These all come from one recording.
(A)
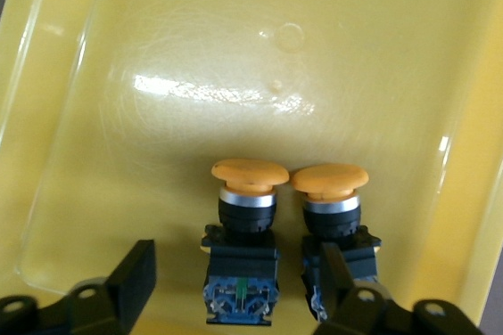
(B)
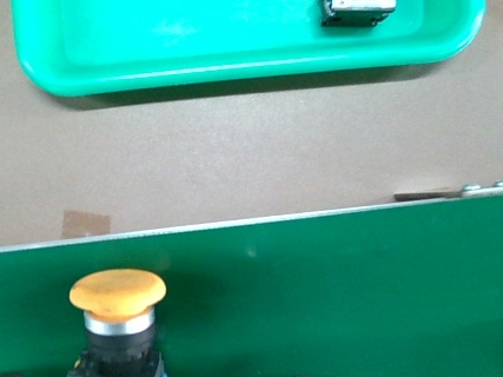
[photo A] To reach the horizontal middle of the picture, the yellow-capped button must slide left.
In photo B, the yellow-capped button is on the left.
